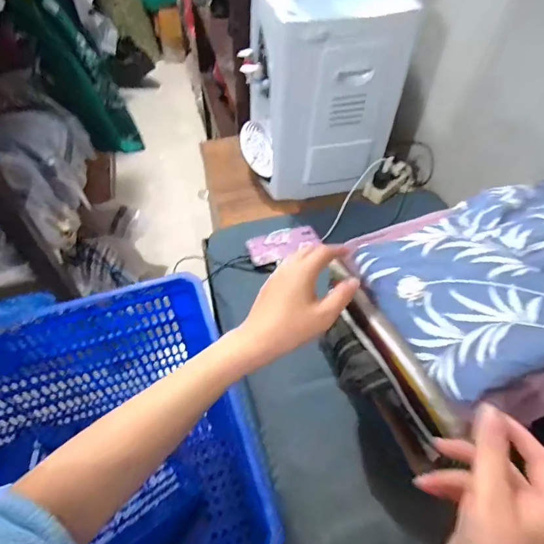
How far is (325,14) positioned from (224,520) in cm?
104.8

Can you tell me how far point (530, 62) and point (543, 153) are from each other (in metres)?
0.161

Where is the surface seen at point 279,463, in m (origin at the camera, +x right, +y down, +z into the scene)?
(0.010, 0.289, 0.582)

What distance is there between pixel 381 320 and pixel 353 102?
1.853 ft

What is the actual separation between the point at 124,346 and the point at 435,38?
95.9cm

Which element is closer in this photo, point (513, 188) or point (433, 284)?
point (433, 284)

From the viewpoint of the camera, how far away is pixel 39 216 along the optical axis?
985 millimetres

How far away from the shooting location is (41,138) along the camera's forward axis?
1.041 meters

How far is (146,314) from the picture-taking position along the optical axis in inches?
26.68

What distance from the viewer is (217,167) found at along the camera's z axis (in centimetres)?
110.4

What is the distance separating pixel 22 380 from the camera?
2.256 ft

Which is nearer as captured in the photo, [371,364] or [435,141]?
[371,364]

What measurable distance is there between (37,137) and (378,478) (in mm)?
1158

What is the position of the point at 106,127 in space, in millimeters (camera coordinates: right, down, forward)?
(-540, -469, 1193)

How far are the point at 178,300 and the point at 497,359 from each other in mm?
491

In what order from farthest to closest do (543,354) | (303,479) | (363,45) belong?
(363,45) > (303,479) > (543,354)

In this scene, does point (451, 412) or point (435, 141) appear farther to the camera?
point (435, 141)

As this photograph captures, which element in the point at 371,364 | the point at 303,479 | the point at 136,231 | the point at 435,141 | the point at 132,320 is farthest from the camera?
the point at 136,231

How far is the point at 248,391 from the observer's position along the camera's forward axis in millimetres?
673

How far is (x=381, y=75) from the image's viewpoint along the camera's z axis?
799mm

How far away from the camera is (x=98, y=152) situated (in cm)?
123.9

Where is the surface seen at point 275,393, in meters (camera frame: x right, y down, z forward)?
(0.005, 0.206, 0.653)

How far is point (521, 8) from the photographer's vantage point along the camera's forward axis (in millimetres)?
668
